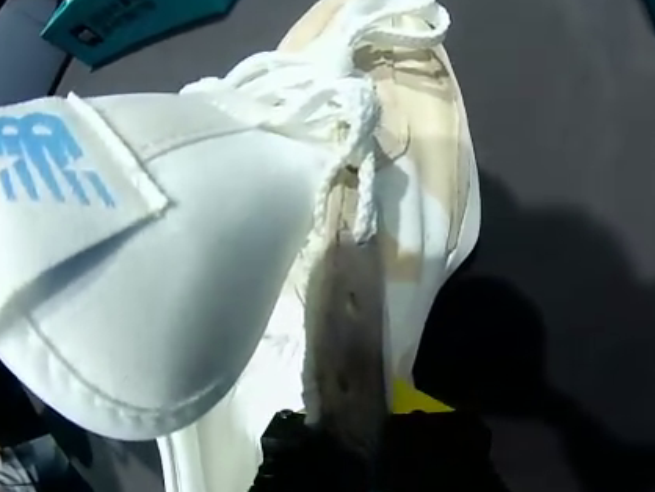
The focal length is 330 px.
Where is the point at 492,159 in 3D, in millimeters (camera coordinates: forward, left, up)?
(164, -90, 50)

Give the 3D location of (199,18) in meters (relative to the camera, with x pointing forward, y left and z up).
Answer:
(0.294, 0.156, 0.258)

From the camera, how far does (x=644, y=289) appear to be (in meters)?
0.118

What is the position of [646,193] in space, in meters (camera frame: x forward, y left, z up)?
(0.124, -0.181, 0.034)

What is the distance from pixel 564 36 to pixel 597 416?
0.248 metres

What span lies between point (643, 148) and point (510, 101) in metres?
0.093

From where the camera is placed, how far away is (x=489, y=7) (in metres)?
0.177

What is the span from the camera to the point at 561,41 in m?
0.154

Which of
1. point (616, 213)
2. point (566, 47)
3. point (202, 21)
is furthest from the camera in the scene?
point (202, 21)

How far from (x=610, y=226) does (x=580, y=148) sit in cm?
4.9

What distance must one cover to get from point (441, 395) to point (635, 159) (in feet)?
0.602

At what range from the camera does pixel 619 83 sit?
0.442 ft

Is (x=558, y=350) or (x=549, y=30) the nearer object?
(x=558, y=350)

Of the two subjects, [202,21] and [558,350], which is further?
[202,21]

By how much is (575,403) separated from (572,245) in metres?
0.088

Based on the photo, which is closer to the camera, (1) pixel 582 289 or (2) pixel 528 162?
(1) pixel 582 289

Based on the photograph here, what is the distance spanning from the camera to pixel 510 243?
0.155 meters

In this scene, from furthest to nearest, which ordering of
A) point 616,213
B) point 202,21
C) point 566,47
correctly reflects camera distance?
point 202,21 > point 566,47 > point 616,213

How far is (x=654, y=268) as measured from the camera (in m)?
0.117

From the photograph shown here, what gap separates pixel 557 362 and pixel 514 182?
0.101 meters

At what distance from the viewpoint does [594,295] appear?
13.2 centimetres

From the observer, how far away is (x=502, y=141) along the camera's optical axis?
6.43 inches

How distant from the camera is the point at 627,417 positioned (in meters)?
0.109
